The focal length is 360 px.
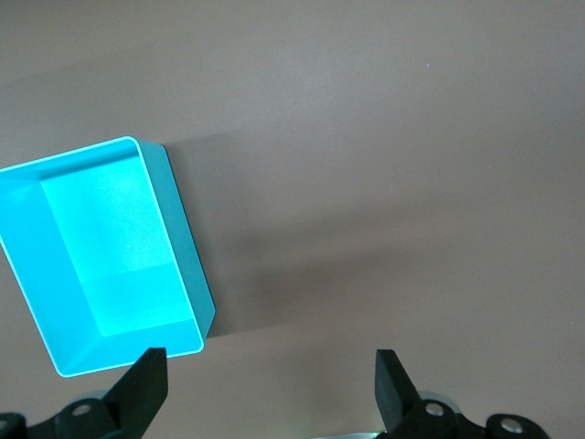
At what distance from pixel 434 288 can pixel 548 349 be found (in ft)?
0.750

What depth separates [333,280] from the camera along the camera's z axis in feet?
1.948

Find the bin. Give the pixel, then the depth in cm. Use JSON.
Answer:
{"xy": [178, 239], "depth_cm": 53.0}

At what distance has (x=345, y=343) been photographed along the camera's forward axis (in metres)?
0.619

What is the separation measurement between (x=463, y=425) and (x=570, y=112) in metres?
0.587

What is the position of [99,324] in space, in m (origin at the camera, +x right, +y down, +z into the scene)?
(-0.356, 0.182, 0.637)

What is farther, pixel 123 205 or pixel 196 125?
pixel 123 205

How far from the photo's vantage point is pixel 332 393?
64.2 centimetres

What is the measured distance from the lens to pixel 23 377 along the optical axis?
669mm

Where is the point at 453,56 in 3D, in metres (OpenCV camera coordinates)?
(0.228, -0.241, 0.507)

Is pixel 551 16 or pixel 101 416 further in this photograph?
pixel 551 16

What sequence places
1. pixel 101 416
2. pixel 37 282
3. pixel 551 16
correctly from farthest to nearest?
pixel 37 282 → pixel 551 16 → pixel 101 416

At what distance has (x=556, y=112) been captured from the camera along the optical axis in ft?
1.691

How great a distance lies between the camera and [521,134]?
52.5 centimetres

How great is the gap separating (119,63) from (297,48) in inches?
10.74

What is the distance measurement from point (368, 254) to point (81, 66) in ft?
1.762

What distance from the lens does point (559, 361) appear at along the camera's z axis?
1.979 ft

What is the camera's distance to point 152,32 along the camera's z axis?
0.523 meters
